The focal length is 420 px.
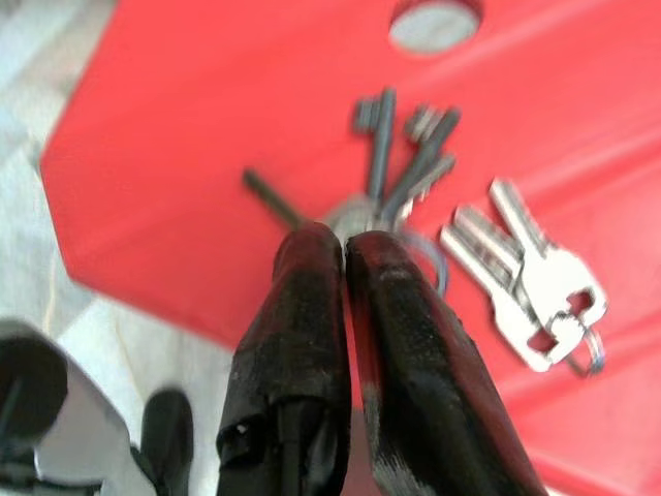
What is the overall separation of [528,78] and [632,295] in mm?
72

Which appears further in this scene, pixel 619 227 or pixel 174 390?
pixel 174 390

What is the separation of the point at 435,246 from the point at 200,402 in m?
0.531

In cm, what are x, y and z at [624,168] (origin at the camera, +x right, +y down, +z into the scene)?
(8.8, -2.0, 11.9)

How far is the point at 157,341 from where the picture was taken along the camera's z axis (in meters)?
0.598

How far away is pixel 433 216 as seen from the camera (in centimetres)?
12.4

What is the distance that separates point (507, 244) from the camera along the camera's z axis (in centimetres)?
11.8

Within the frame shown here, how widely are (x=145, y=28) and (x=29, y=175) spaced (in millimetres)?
724

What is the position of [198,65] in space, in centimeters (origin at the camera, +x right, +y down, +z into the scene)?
(-4.7, -6.6, 15.9)

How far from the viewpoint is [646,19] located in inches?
5.07

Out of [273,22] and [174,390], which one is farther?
[174,390]

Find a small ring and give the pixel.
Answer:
(597,351)

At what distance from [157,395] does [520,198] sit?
586 millimetres

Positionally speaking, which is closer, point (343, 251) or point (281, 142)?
point (343, 251)

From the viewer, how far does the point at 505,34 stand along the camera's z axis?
137mm

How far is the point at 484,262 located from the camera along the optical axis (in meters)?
0.116

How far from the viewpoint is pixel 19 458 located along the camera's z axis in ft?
0.953

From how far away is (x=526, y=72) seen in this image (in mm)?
132
